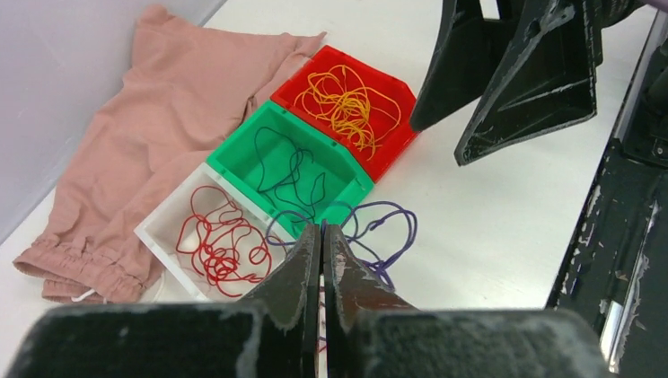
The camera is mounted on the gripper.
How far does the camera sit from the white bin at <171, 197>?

That's 48.0 cm.

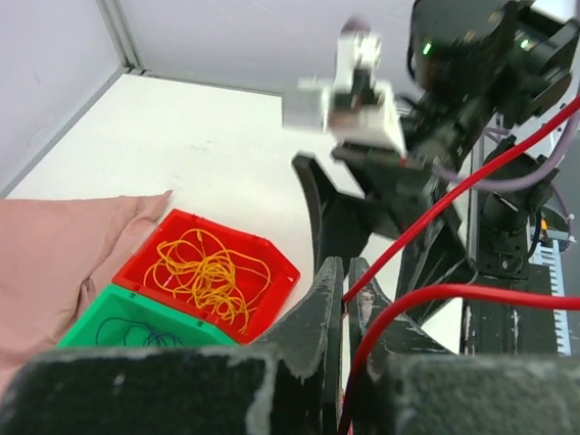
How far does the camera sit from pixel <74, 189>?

That's 74.0 cm.

